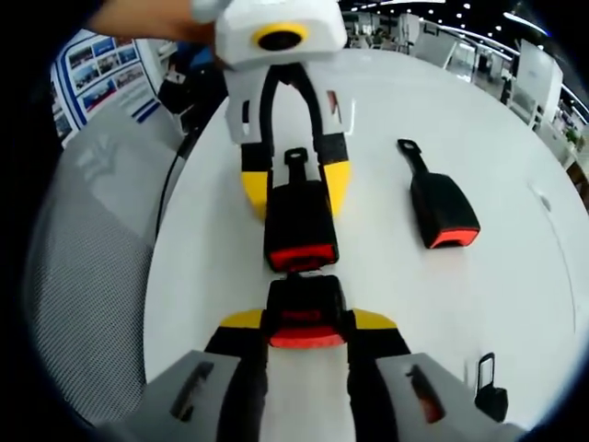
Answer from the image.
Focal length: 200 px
Input: What depth does the camera see the point at column 137, row 241 at?
Output: about 193 mm
Input: how far past the point at column 254, row 252 is the point at column 375, row 87, depth-wise
Output: about 193 mm
Input: What's the distance to the point at column 289, row 353 from the camera position?
Output: about 113 mm
Input: Is the distance from the camera to the point at column 212, row 140 smaller than the distance from the camera to the point at column 386, row 277?
Output: no
Input: Let me know the depth of the point at column 248, row 273.
Output: about 151 mm
Input: If you stretched a string from the point at column 386, row 277 straight to the point at column 248, row 273, how long would it be?
Output: about 109 mm
